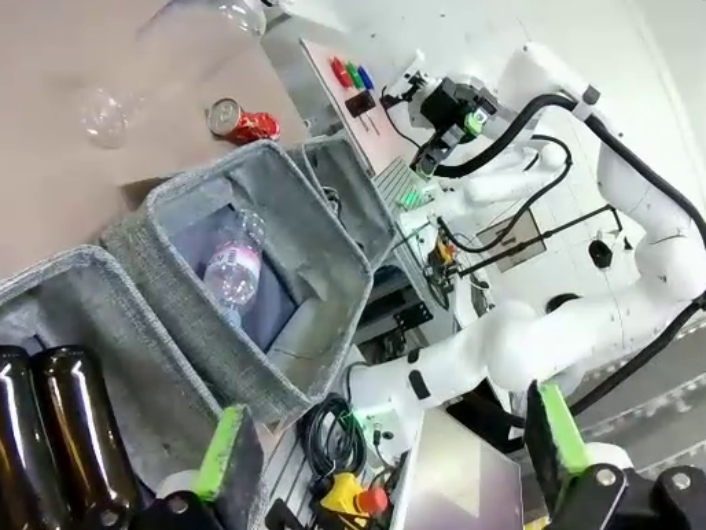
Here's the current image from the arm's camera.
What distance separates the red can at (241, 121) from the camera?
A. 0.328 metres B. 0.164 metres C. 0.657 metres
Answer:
C. 0.657 metres
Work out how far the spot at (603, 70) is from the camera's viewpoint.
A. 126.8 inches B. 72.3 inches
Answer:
A. 126.8 inches
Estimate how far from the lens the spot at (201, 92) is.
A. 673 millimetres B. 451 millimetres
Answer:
A. 673 millimetres
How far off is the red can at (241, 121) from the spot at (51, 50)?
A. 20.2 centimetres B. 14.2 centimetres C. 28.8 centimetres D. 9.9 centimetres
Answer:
C. 28.8 centimetres
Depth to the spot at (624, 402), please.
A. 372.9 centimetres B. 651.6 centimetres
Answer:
A. 372.9 centimetres
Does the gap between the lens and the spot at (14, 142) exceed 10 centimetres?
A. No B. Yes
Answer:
B. Yes
